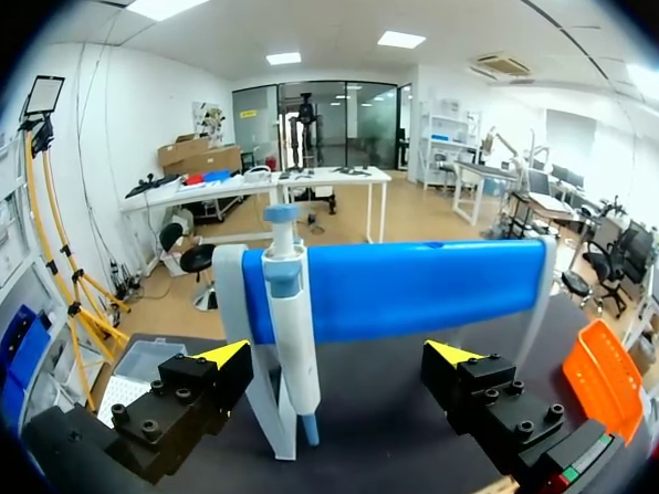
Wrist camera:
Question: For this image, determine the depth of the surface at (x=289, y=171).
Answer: It's about 180.9cm away.

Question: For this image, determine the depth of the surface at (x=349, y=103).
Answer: It's about 478.5cm away.

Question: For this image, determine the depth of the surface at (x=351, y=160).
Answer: It's about 545.3cm away.

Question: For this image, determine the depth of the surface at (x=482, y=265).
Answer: It's about 15.2cm away.

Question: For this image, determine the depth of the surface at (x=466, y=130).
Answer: It's about 369.0cm away.

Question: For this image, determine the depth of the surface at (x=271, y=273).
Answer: It's about 11.2cm away.

